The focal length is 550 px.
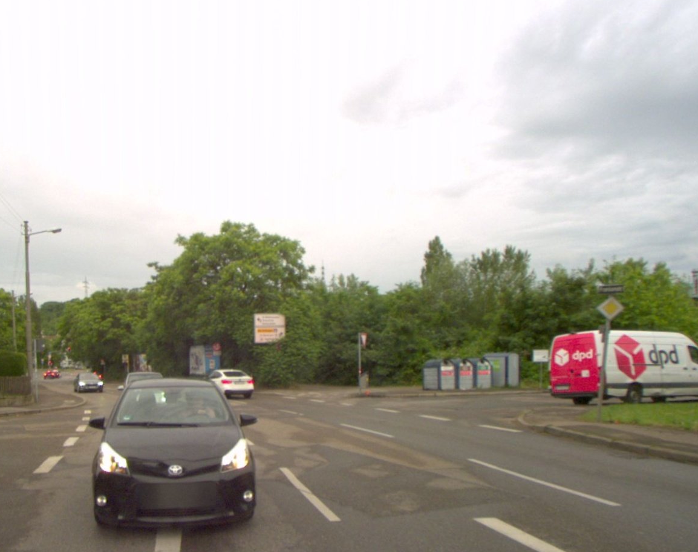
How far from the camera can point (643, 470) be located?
989 cm

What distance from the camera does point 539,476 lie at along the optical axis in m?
9.12

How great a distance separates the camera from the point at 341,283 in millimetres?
54659

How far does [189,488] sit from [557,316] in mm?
35311

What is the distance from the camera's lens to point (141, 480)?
15.0 feet

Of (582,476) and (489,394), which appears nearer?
(582,476)

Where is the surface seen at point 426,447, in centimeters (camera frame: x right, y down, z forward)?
(150, 351, 1166)

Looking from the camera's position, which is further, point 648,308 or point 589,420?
point 648,308

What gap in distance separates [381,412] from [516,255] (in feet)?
85.4

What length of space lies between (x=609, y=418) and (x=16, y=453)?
14595 mm

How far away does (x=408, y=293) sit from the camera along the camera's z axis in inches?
1645

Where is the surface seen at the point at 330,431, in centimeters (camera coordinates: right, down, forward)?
(-50, 397, 1414)

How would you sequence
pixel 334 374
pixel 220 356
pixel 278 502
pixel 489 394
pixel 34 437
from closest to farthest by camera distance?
pixel 278 502 < pixel 34 437 < pixel 489 394 < pixel 220 356 < pixel 334 374

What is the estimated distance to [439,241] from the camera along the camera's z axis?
59688 millimetres

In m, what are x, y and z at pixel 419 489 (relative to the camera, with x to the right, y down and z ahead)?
(0.92, 2.91, 7.66)

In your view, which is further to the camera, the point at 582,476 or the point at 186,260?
the point at 186,260

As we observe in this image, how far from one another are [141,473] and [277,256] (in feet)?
106

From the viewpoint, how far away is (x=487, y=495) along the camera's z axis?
24.7ft

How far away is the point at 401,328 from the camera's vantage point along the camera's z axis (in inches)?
1523

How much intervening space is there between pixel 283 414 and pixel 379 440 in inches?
255

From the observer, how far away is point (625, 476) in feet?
30.9

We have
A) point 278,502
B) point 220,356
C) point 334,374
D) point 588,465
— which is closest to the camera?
point 278,502

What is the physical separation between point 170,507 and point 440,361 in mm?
27466
